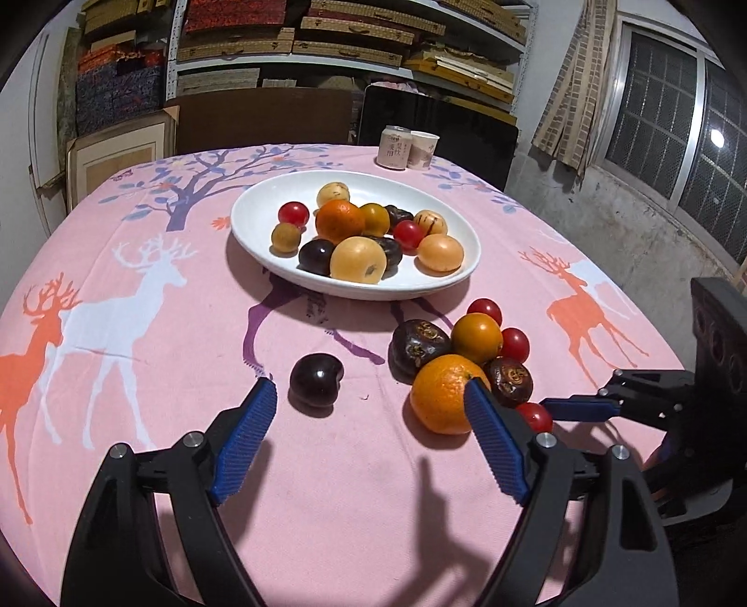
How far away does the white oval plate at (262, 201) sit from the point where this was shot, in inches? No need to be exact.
11
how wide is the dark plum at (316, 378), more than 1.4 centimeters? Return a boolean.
True
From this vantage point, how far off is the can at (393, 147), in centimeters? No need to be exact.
51
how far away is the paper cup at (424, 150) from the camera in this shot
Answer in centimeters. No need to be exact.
54
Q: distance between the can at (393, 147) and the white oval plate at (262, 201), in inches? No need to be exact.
14
